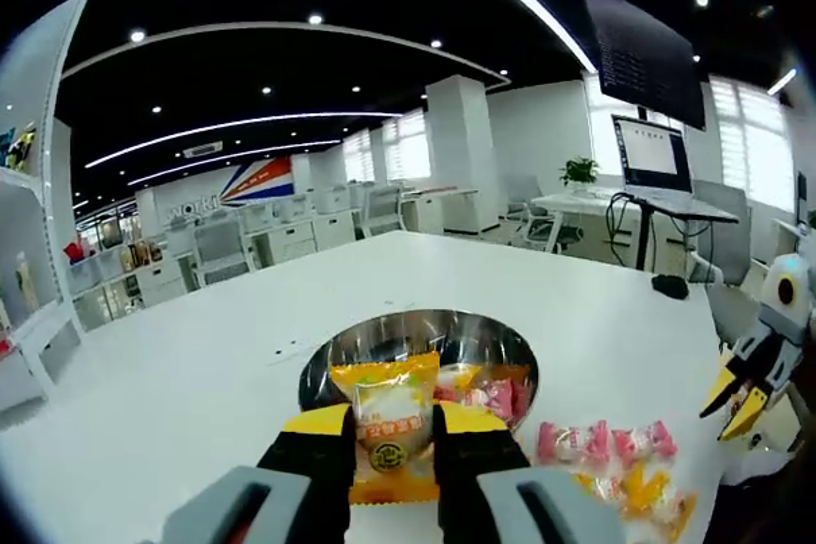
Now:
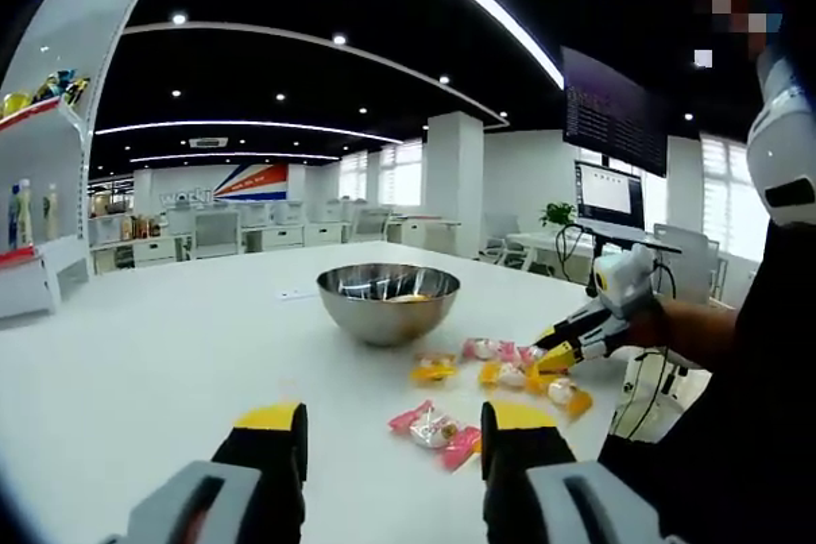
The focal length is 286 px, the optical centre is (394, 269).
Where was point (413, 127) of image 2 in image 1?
[411, 98]
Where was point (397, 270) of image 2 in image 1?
[426, 323]
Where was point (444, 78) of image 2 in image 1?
[436, 43]
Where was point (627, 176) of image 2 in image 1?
[668, 130]
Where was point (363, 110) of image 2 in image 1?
[356, 88]
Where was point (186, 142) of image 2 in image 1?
[181, 153]
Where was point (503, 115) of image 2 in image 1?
[504, 73]
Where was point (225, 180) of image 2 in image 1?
[230, 182]
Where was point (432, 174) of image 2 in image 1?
[439, 143]
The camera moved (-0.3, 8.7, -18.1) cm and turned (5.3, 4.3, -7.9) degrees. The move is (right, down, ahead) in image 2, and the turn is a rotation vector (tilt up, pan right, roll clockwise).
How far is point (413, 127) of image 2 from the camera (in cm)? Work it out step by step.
Same point in image 1: (411, 98)
Lens distortion: too large to triangulate
Depth by eye ≈ 530.8 cm
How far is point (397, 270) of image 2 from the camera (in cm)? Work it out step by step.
Same point in image 1: (426, 323)
Lens distortion: small
Corrected for the turn = (426, 323) rotated by (-5.3, -4.3, 7.9) degrees = (395, 353)
Disparity in y = 353 - 270 = 83 px
Pixels from centre = 353 - 269 = 84 px
Depth = (focal length · move down - pixels from centre · move ahead) / disparity = (286 · 8.7 - 84 · (-18.1)) / 83 = (2488.2 - (-1520.4)) / 83 = 4008.6 / 83 = 48.3 cm
